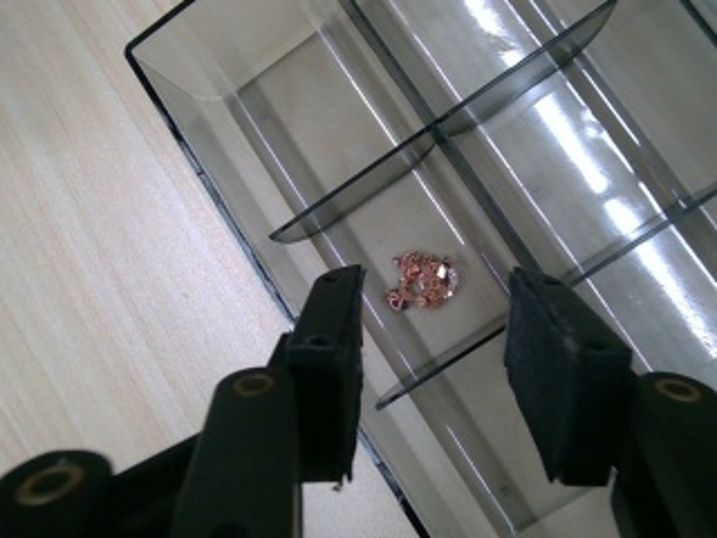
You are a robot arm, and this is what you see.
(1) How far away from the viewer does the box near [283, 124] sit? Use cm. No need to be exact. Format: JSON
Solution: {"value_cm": 17}
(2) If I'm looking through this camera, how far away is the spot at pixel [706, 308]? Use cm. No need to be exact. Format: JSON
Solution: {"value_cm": 14}
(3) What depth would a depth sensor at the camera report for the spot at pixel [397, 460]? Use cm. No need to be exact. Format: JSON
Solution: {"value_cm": 16}
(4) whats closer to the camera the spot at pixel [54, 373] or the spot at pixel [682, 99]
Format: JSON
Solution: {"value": "spot at pixel [682, 99]"}
